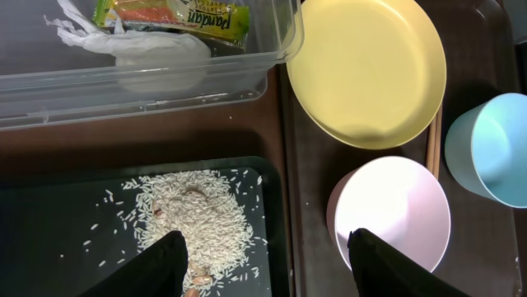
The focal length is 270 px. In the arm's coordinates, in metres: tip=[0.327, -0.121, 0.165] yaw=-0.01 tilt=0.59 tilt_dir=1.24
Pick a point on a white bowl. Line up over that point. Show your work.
White bowl: at (389, 198)
Going straight down, the gripper lands at: (227, 200)
Offset right in the picture ≈ 0.173 m
Offset up in the picture ≈ 0.002 m
Picture right, in the arm's axes = (cos(yaw), sin(yaw)) = (cos(-0.01), sin(-0.01)) = (1.000, -0.010)
Picture up, in the arm's axes = (-sin(yaw), cos(yaw)) = (0.010, 1.000)
Move = offset right * picture right + offset up * picture up = 0.173 * (1.000, -0.010) + 0.002 * (0.010, 1.000) = (0.173, 0.000) m
Target = tip + move = (0.327, -0.121) + (0.173, 0.000) = (0.500, -0.121) m
Length of the move = sqrt(0.173^2 + 0.000^2) = 0.173 m
Lined up before the move (within 0.02 m)? 0.173 >= 0.02, so no
